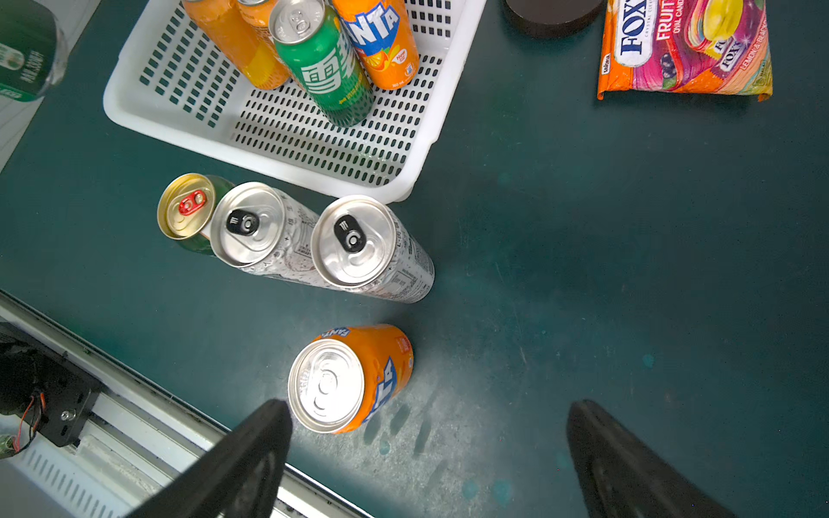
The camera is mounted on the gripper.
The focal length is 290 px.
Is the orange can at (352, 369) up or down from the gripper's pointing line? down
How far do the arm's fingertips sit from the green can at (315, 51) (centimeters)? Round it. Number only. 29
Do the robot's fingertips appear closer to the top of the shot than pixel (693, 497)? yes
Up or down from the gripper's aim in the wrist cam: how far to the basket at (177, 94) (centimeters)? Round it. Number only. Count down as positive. -9
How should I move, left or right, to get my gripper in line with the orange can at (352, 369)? left
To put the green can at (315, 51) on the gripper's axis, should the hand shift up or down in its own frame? up
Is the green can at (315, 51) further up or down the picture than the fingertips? up
